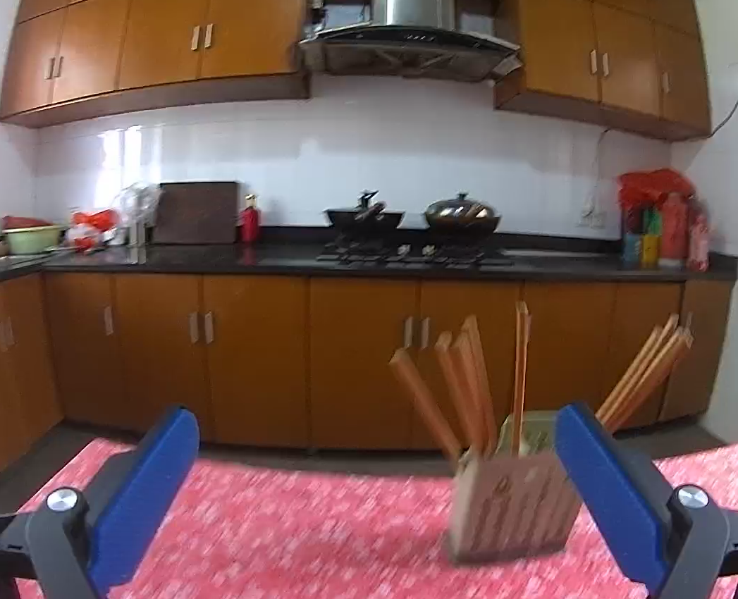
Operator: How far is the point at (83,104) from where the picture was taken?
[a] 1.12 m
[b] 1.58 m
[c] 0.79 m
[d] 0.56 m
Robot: b
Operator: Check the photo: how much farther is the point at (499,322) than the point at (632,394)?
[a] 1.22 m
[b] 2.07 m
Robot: a
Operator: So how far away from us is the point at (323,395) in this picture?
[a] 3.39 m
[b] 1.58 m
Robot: b
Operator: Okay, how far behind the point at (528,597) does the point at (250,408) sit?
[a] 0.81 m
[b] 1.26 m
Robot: b
